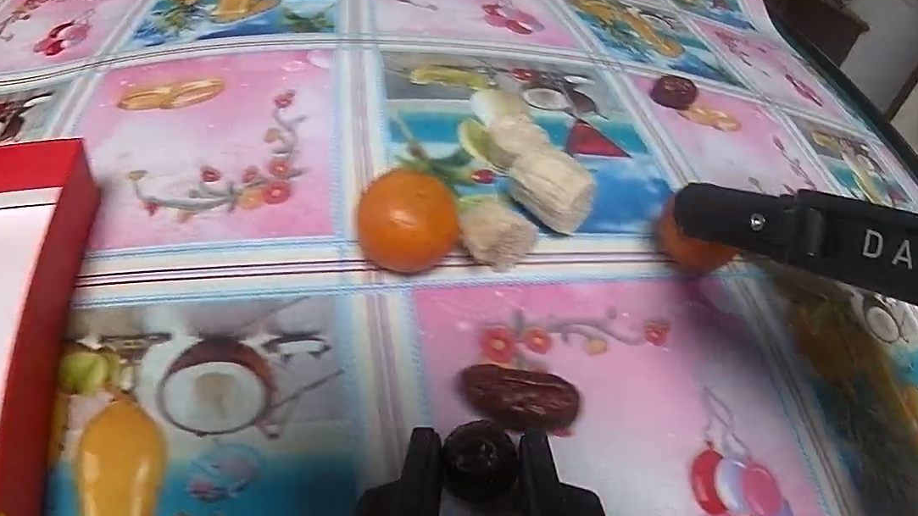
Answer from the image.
Operator: Compared with 0.05 metres, is the orange at (407, 212) wider?
Robot: Nope
Operator: What camera-frame translation would place the orange at (407, 212) exactly where the small dark brown fruit at (482, 464) is (left/right, up/down, forward/back)?
Robot: Right 0.021 metres; down 0.064 metres; back 0.030 metres
